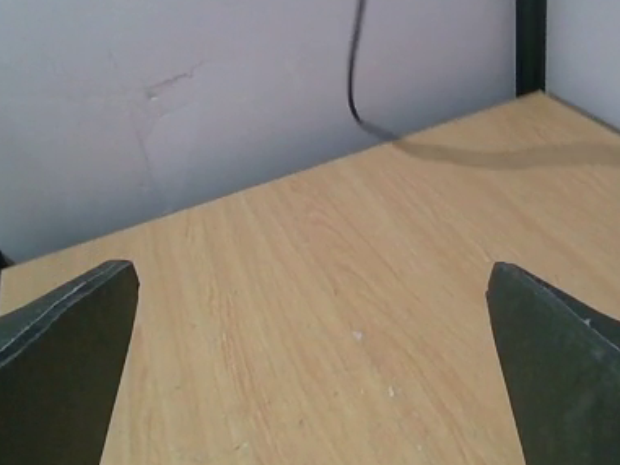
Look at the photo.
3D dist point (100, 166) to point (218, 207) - 0.153 meters
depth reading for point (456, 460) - 0.435 meters
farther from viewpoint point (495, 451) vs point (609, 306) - point (609, 306)
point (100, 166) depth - 0.775 meters
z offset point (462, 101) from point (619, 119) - 0.140 meters
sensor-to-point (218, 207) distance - 0.768 meters
